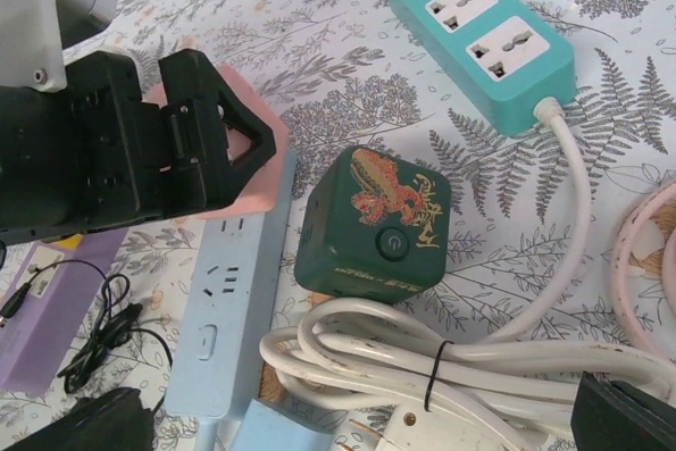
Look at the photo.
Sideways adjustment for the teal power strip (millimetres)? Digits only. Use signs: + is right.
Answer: 68
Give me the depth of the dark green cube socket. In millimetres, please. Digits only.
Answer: 203
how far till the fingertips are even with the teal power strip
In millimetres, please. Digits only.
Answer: 211
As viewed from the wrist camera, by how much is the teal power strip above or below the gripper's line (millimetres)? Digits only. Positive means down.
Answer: -51
